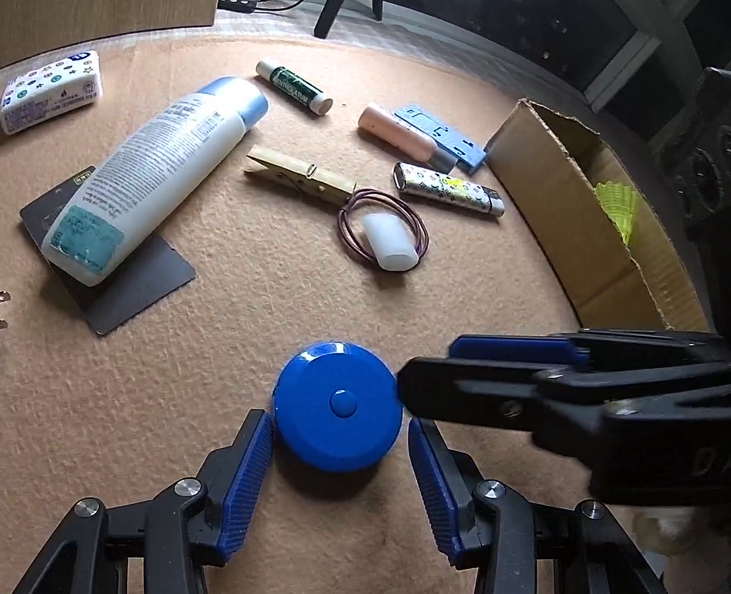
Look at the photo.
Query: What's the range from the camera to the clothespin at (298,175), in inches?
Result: Close to 6.8 inches.
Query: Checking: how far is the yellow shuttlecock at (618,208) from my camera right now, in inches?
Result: Around 10.4 inches.
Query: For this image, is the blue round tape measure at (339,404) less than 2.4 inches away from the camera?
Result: no
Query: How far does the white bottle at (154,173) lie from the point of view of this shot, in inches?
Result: Roughly 4.9 inches from the viewpoint.
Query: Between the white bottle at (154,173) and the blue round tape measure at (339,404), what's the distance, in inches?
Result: It comes to 4.8 inches.
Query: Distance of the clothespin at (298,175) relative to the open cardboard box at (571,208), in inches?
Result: My estimate is 7.0 inches.
